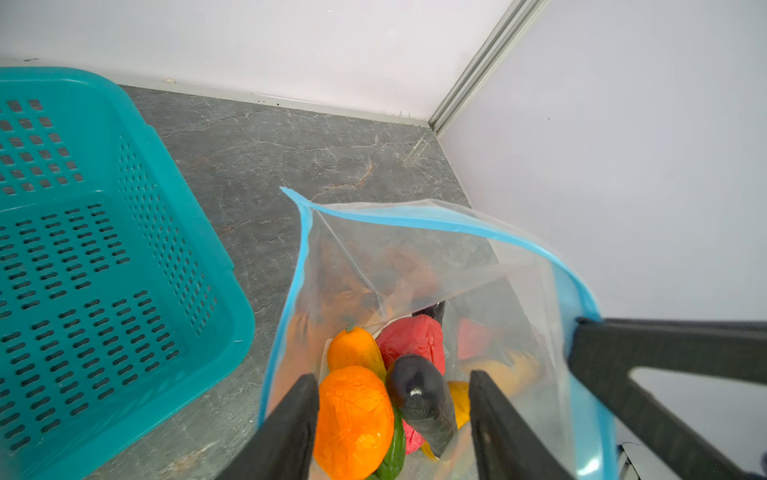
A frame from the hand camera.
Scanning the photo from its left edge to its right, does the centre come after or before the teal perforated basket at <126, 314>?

after

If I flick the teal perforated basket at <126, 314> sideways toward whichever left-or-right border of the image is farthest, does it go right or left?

right

